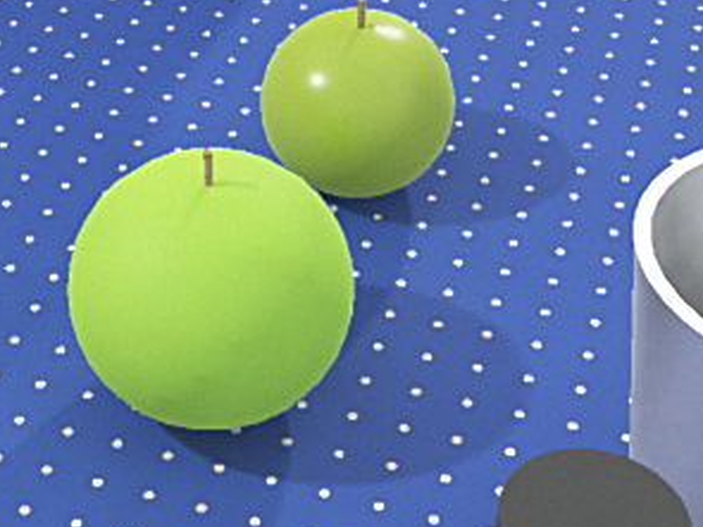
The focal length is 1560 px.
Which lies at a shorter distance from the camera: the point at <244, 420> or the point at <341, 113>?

The point at <244, 420>

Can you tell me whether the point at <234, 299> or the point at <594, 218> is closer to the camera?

The point at <234, 299>

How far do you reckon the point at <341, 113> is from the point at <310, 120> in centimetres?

~1.0cm

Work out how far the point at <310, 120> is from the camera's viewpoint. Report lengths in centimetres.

~47.5cm

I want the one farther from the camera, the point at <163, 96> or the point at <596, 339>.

The point at <163, 96>

